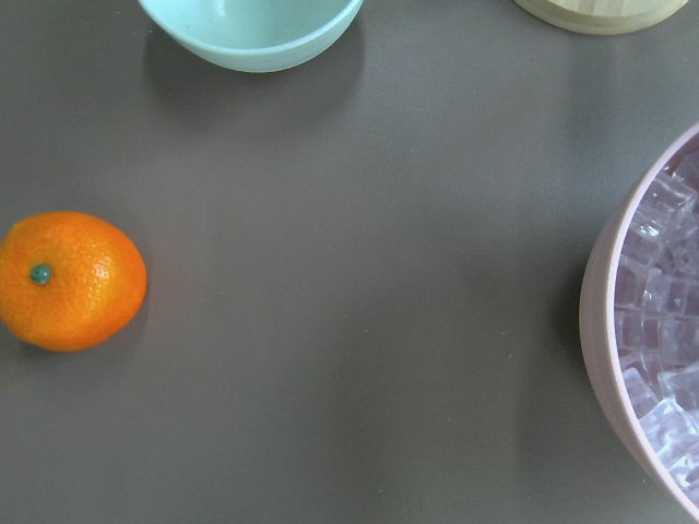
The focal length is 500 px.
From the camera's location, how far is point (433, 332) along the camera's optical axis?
0.954 ft

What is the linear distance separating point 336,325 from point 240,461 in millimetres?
92

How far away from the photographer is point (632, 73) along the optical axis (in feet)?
1.023

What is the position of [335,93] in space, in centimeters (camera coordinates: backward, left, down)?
(-31.2, 0.9, -10.3)

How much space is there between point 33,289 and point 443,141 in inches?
9.26

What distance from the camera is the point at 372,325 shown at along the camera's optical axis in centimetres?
29.2

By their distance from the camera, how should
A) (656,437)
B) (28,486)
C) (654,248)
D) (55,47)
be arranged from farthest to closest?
(55,47), (28,486), (654,248), (656,437)

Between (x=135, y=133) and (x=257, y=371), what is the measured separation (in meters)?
0.163

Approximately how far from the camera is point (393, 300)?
294mm

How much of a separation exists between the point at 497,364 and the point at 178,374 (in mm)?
182

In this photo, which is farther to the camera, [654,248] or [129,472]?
[129,472]

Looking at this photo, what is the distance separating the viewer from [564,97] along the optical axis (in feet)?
1.017

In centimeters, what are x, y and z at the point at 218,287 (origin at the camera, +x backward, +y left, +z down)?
(-29.6, 7.7, 1.6)

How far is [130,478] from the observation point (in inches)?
11.05

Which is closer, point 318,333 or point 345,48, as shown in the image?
point 318,333

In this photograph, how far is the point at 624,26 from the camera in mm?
311

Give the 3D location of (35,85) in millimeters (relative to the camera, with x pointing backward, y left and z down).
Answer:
(-315, 198, -110)

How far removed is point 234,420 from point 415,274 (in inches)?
5.23

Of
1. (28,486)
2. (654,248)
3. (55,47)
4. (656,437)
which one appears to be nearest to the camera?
(656,437)

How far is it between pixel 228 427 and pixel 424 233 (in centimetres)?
15.8

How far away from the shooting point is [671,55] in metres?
0.313

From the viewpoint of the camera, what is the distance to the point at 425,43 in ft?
1.038

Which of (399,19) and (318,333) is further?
(399,19)
